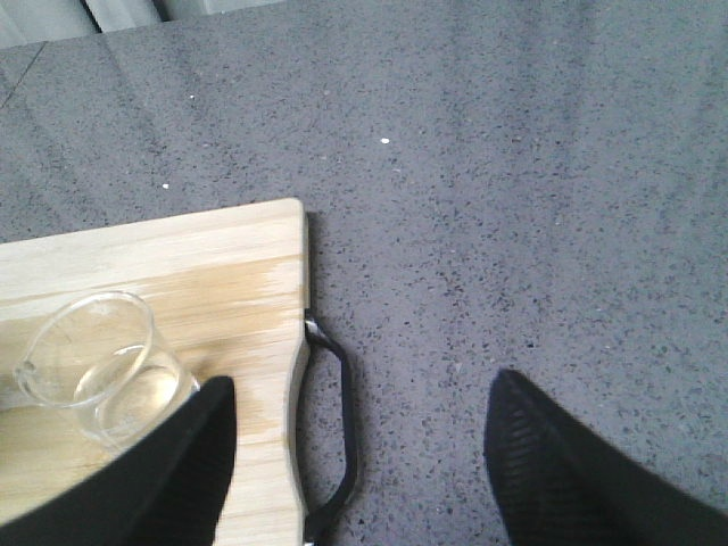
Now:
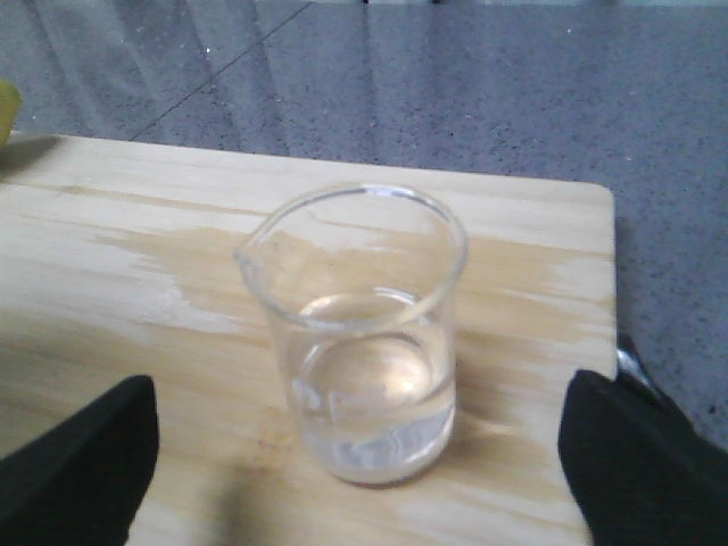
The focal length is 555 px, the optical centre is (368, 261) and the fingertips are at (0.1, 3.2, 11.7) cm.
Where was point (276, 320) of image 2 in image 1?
[58, 409]
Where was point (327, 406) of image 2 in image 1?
[123, 429]
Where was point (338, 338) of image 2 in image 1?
[107, 396]
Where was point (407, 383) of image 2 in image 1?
[166, 394]
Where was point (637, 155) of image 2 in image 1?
[330, 152]
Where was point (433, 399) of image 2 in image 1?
[175, 400]
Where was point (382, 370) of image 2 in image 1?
[152, 392]
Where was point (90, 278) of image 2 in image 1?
out of view
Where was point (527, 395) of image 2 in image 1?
[250, 372]
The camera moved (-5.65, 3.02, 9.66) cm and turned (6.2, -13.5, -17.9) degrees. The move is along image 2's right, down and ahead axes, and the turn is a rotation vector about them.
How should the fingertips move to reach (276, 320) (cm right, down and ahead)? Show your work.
Same point in image 1: (58, 409)
Lens distortion: small
Without the rotation = (58, 409) rotated by (-6.2, 13.5, 17.9) degrees = (170, 379)
Parallax in x = 170 − 276 = -106 px
Pixels from centre = 170 − 368 = -198 px
Depth = (focal length × move right − pixels from centre × move ahead) ÷ parallax = (555 × (-5.65) − (-198) × 9.66) ÷ (-106) = (-3135.75 − (-1912.68)) ÷ (-106) = -1223.07 ÷ (-106) = 11.5 cm
Right of the camera = (x − centre x) × depth ÷ focal length = (276 − 368) × 11.5 ÷ 555 = -1.9 cm
Down from the camera = (y − centre y) × depth ÷ focal length = (320 − 261) × 11.5 ÷ 555 = 1.2 cm
Offset = (right, down, depth) − fingertips = (-1.9, 1.2, 11.5) − (0.1, 3.2, 11.7) = (-2.0, -2.0, -0.2) cm
Between the fingers? no
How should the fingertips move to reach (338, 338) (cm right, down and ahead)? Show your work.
Same point in image 1: (107, 396)
Lens distortion: small
Without the rotation = (107, 396) rotated by (-6.2, 13.5, 17.9) degrees = (212, 383)
Parallax in x = 212 − 338 = -126 px
Pixels from centre = 212 − 368 = -156 px
Depth = (focal length × move right − pixels from centre × move ahead) ÷ parallax = (555 × (-5.65) − (-156) × 9.66) ÷ (-126) = (-3135.75 − (-1506.96)) ÷ (-126) = -1628.79 ÷ (-126) = 12.9 cm
Right of the camera = (x − centre x) × depth ÷ focal length = (338 − 368) × 12.9 ÷ 555 = -0.7 cm
Down from the camera = (y − centre y) × depth ÷ focal length = (338 − 261) × 12.9 ÷ 555 = 1.8 cm
Offset = (right, down, depth) − fingertips = (-0.7, 1.8, 12.9) − (0.1, 3.2, 11.7) = (-0.8, -1.4, 1.2) cm
Between the fingers? no
